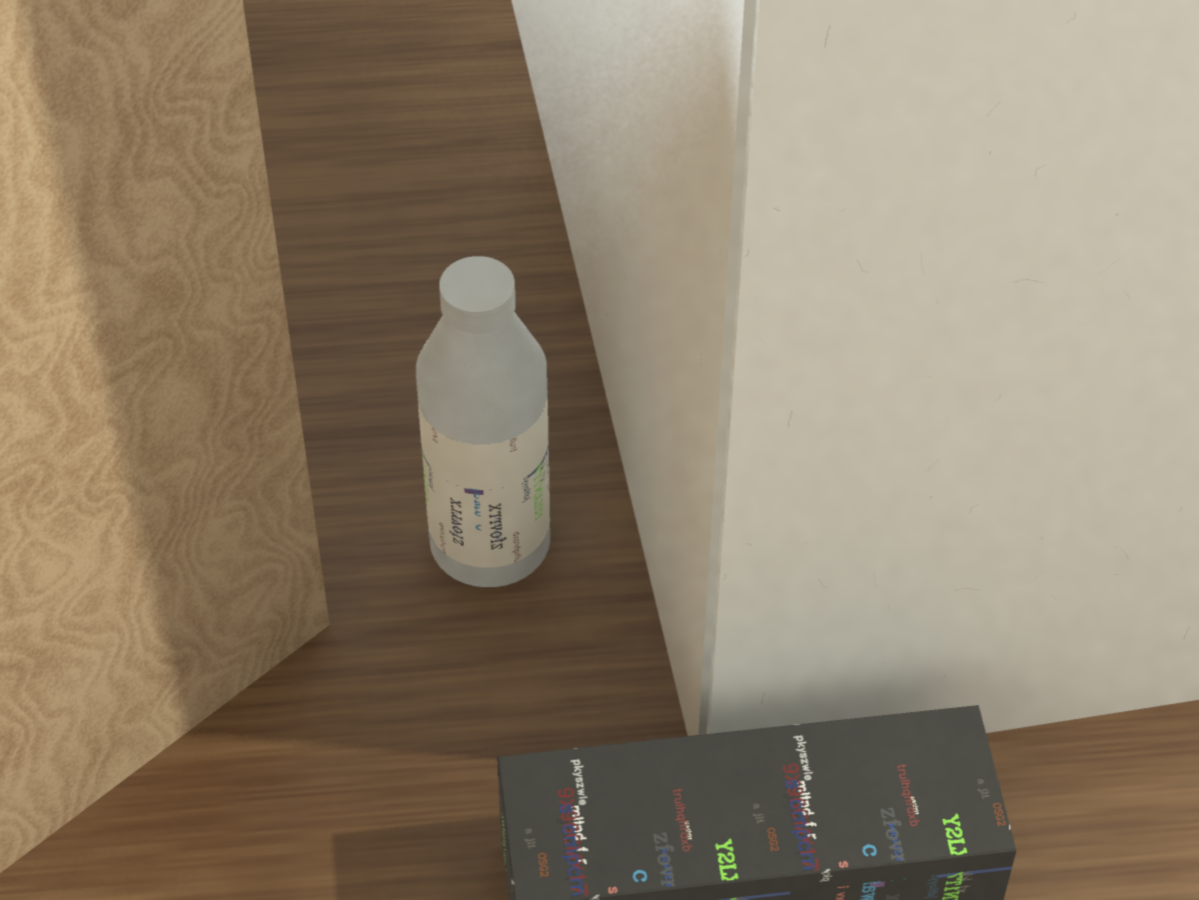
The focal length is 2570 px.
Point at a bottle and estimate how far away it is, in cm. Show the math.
Pixel: (484, 430)
Edge pixels: (419, 423), (546, 419)
Size in pixels = √((546 − 419)² + (423 − 419)²) = 127 px
Physical size ≈ 5.3 cm
Distance = focal length × physical size ÷ size in pixels = 2570 × 5.3 ÷ 127 = 107.3 cm
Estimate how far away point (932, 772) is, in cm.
100.3
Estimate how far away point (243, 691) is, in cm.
110.7
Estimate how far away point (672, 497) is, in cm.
103.8
